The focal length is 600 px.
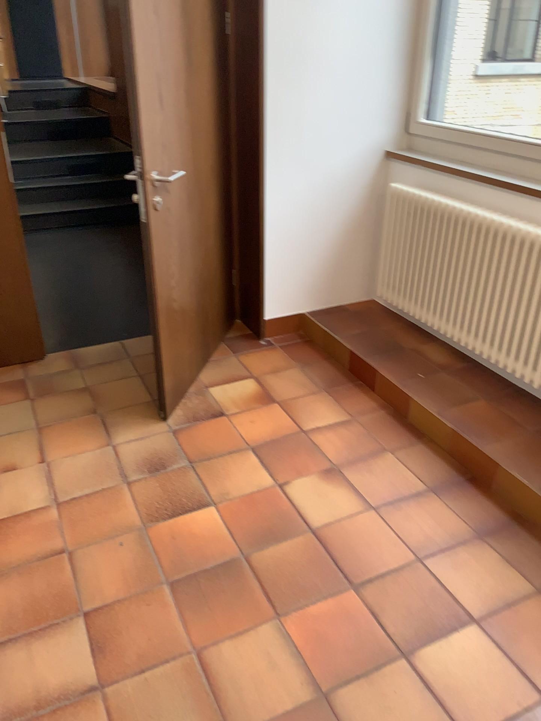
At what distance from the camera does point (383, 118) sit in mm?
3035

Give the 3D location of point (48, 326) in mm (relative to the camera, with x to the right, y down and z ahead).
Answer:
(-1162, -136, 3146)

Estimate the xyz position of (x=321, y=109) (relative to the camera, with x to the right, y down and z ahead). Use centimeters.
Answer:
(25, -116, 287)

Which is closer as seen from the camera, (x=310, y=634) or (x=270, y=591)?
(x=310, y=634)

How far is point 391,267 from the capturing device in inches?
123

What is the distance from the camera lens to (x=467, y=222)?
2.54m

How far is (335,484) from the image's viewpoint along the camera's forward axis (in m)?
2.23

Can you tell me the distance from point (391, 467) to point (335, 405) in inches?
18.8

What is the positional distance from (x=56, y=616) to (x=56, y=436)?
2.98ft

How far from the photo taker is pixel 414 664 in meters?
1.57

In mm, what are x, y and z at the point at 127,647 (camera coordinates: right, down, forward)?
(-382, 792, 1608)

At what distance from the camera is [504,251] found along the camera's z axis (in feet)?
7.84

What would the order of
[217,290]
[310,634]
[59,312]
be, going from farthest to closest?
[59,312] > [217,290] > [310,634]

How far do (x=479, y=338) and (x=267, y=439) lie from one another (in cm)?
102

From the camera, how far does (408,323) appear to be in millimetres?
3125

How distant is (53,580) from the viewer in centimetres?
180

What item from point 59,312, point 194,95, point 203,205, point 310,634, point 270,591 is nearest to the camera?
point 310,634

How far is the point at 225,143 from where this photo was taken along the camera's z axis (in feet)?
9.35

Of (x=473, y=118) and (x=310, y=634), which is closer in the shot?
(x=310, y=634)

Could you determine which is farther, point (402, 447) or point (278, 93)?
point (278, 93)

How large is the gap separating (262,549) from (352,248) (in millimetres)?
1878

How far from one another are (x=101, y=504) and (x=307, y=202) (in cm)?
178

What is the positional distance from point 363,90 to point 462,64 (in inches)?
22.3
